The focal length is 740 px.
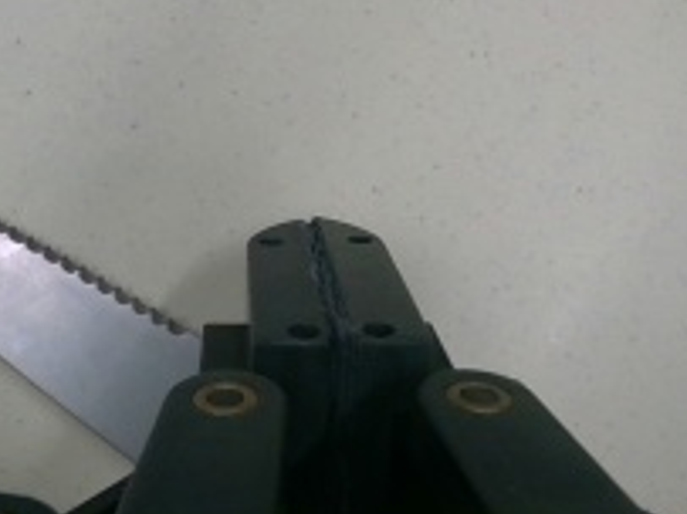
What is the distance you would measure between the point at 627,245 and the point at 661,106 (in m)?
0.02

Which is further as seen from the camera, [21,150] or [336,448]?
[21,150]

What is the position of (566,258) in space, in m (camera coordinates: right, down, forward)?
(0.034, 0.001, 0.118)

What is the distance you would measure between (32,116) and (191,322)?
0.04 m

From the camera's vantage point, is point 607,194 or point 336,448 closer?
point 336,448

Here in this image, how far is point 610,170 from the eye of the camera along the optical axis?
0.12 metres

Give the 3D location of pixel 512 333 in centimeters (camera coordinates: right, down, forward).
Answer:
(2.5, 1.2, 11.5)

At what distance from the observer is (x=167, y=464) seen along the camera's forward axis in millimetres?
59

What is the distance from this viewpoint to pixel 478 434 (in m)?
0.07

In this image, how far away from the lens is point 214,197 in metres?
0.11

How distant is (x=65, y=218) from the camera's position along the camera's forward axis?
0.357 ft

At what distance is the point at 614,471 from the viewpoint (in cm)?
11.4

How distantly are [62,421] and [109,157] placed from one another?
0.04 m

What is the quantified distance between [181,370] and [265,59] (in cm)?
5.0

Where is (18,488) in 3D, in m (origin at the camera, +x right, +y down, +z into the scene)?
(-0.048, 0.034, 0.102)

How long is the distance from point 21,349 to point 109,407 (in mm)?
16

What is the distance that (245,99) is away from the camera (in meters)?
0.12

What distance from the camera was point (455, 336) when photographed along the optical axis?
0.373 feet

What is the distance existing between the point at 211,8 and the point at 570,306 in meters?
0.07

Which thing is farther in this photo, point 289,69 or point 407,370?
point 289,69

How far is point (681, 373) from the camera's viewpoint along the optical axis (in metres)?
0.12
